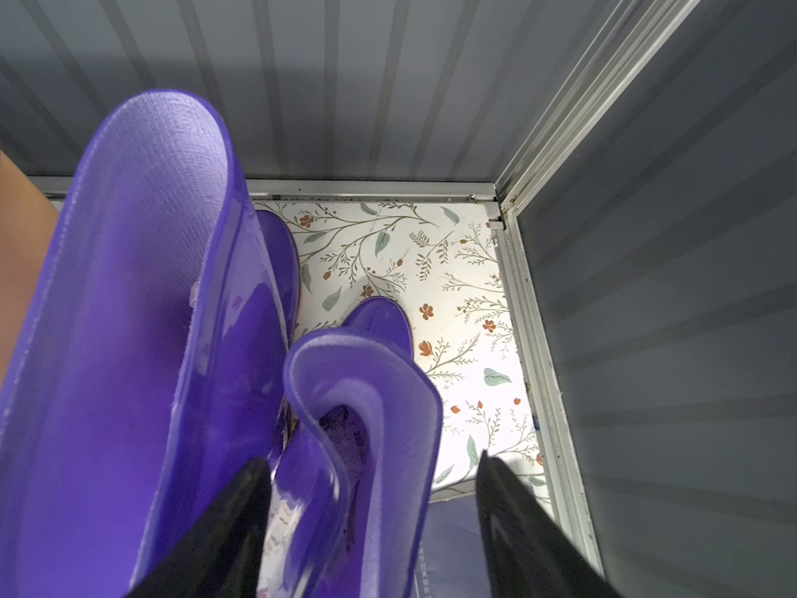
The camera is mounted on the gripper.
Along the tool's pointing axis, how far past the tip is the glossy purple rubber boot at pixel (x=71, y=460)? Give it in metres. 0.012 meters
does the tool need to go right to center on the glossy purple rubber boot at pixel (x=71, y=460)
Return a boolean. false
